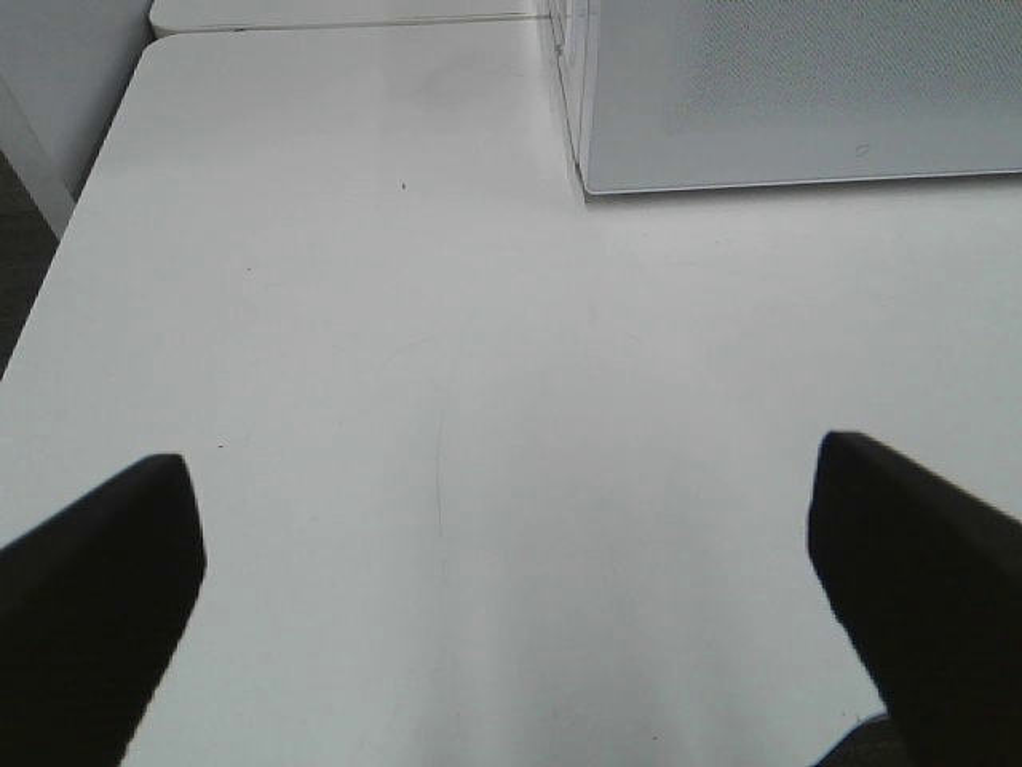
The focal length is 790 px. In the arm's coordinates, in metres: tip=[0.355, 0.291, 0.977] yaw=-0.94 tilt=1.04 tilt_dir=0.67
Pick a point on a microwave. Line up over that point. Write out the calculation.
Microwave: at (693, 95)
Spot straight below the gripper: below the picture
Error right in the picture: about 0.106 m
Error up in the picture: about 0.364 m
Picture right, in the arm's axes = (cos(yaw), sin(yaw)) = (cos(-0.94), sin(-0.94)) = (0.590, -0.808)
Picture up, in the arm's axes = (-sin(yaw), cos(yaw)) = (0.808, 0.590)
Move = error right * picture right + error up * picture up = 0.106 * (0.590, -0.808) + 0.364 * (0.808, 0.590) = (0.357, 0.129) m
Target = tip + move = (0.355, 0.291) + (0.357, 0.129) = (0.712, 0.420) m
Length of the move = sqrt(0.357^2 + 0.129^2) = 0.380 m
Lined up before the move (within 0.02 m)? 0.380 >= 0.02, so no
